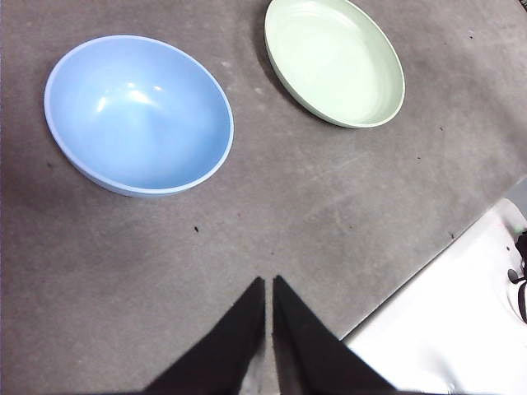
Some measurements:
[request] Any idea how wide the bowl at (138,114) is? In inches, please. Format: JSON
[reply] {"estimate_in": 5}
